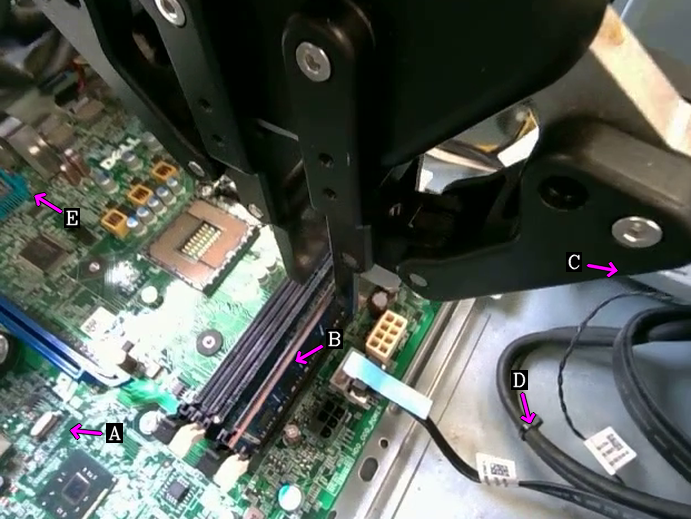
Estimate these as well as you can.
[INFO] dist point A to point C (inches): 7.9
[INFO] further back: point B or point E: point E
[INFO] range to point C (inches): 2.9
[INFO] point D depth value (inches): 6.7
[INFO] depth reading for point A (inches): 7.0
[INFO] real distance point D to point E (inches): 10.6
